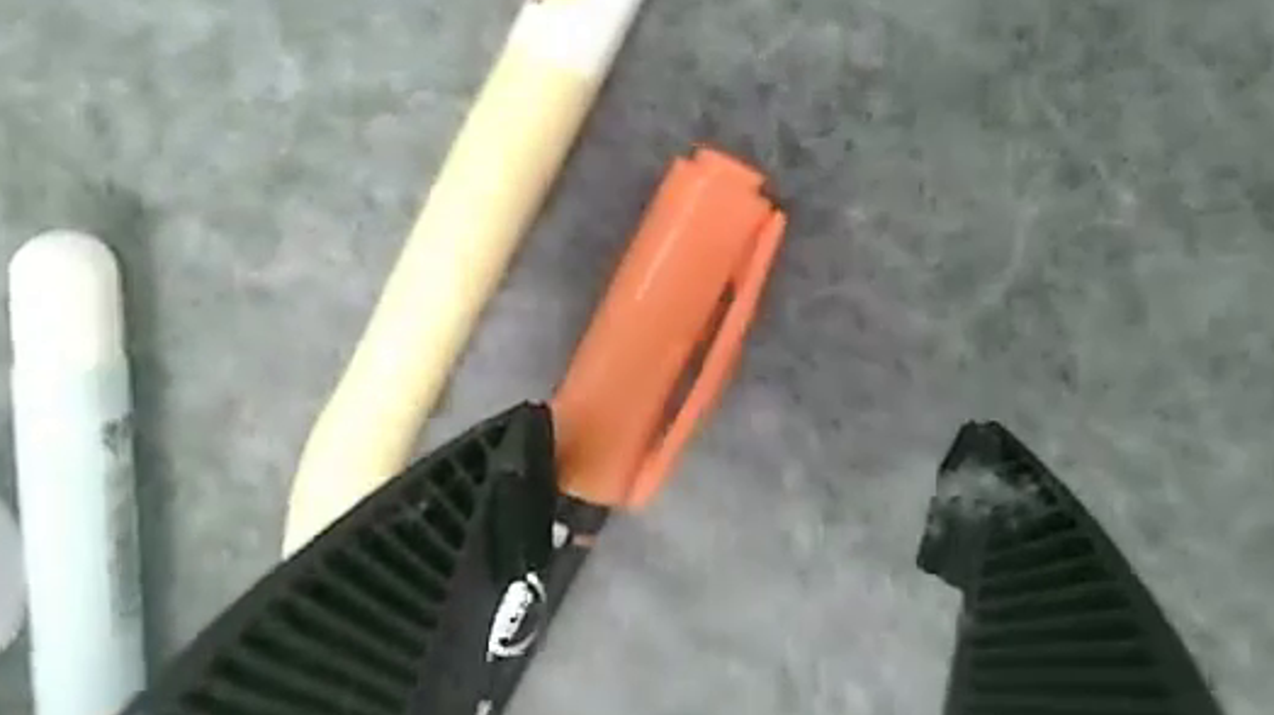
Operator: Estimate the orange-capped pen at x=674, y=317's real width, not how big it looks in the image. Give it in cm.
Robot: around 1.7 centimetres
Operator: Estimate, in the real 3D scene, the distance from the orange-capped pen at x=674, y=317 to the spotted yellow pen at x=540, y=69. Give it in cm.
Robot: around 3.2 centimetres
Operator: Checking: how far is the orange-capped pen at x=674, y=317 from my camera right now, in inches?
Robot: around 4.9 inches
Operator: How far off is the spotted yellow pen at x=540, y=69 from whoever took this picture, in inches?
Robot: around 4.9 inches
